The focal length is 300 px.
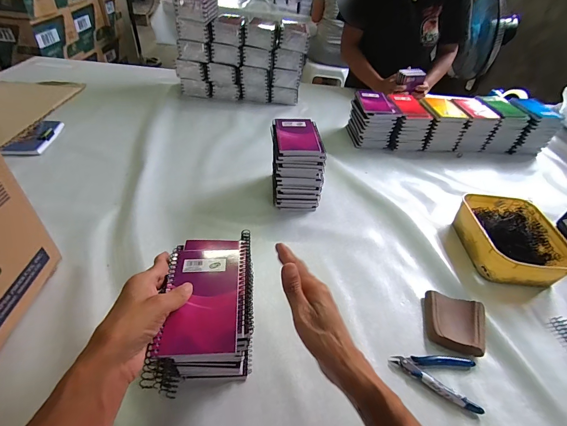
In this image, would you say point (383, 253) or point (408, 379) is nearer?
point (408, 379)

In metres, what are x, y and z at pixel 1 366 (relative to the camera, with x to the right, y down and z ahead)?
(-0.357, 0.194, 0.384)

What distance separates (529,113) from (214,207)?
959 mm

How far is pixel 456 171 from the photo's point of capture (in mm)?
880

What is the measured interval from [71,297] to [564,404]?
0.724 metres

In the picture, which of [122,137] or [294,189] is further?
[122,137]

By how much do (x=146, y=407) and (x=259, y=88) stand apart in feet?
3.145

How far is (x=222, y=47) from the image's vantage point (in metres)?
0.968

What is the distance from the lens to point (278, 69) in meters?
1.019

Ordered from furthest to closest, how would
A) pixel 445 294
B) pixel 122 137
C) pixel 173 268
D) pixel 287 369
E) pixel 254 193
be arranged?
pixel 122 137 → pixel 254 193 → pixel 445 294 → pixel 287 369 → pixel 173 268

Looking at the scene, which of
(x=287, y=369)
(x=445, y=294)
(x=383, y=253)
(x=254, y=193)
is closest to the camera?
(x=287, y=369)

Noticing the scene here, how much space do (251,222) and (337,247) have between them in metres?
0.182

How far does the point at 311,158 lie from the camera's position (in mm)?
588

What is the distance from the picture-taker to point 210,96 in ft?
3.496

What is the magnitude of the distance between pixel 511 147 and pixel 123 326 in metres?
1.147

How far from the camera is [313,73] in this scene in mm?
2300

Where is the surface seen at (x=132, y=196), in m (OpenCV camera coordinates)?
(-0.324, -0.036, 0.648)

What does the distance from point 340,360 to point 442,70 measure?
129.9 centimetres

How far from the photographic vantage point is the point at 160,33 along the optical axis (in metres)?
2.393

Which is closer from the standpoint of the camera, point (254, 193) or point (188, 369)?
point (188, 369)

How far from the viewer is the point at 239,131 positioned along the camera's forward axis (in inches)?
36.85

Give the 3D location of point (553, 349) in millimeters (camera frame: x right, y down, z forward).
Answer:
(421, 213, 473)

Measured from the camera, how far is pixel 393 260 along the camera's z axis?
1.938ft
